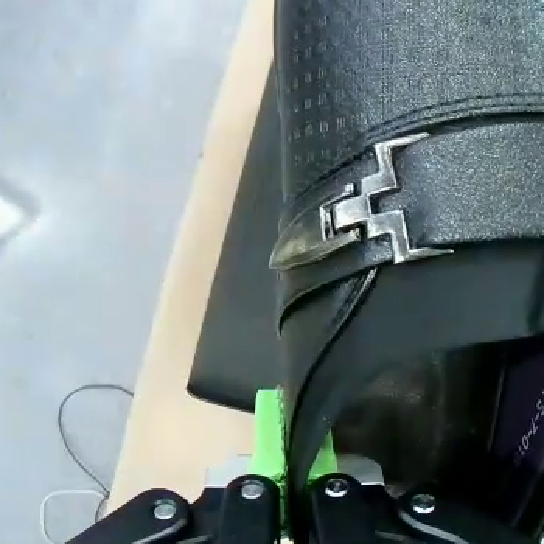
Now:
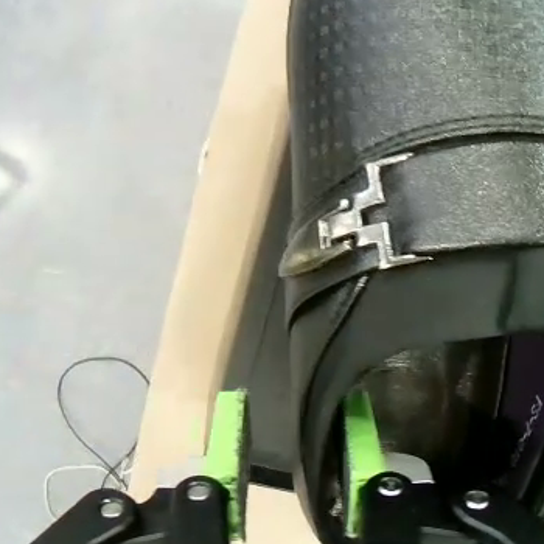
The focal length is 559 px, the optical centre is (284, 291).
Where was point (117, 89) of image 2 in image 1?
[125, 132]
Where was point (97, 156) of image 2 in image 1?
[104, 194]
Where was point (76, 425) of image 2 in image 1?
[74, 450]
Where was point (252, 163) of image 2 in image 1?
[232, 169]
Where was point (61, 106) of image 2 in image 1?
[73, 146]
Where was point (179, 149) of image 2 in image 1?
[181, 191]
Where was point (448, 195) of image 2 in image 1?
moved
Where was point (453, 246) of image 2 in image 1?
moved
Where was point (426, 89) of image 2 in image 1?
moved
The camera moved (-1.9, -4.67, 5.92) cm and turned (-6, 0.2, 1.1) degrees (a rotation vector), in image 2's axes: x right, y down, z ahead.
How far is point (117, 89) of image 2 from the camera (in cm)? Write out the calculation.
In image 1: (125, 132)
Lens distortion: too large to triangulate
Depth ≈ 101.5 cm
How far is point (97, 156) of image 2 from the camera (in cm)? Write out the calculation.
In image 1: (104, 194)
Lens distortion: too large to triangulate
Depth ≈ 103.7 cm
